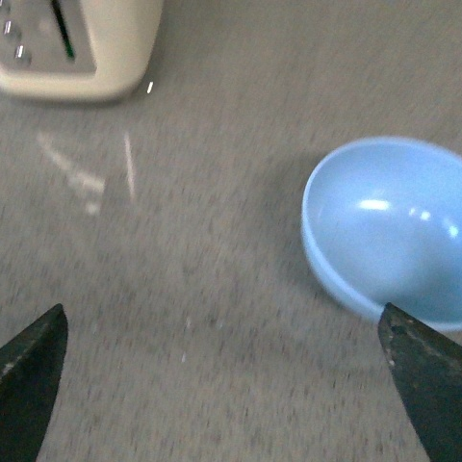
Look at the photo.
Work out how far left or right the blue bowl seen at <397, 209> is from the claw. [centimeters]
right: 15.3
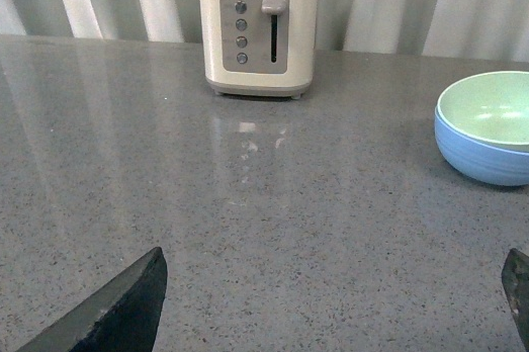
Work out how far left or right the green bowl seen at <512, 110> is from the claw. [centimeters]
right: 23.2
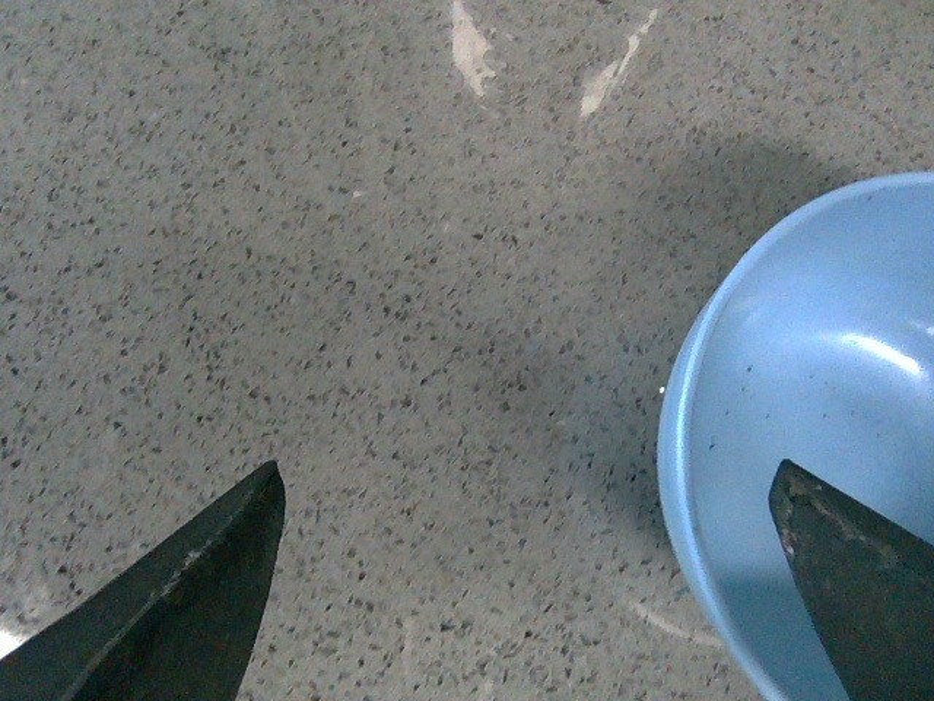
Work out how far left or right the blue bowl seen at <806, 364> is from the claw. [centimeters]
right: 9.7
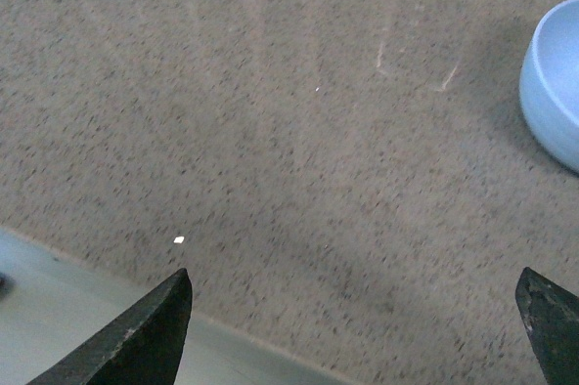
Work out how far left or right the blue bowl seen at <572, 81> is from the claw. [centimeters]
right: 18.4
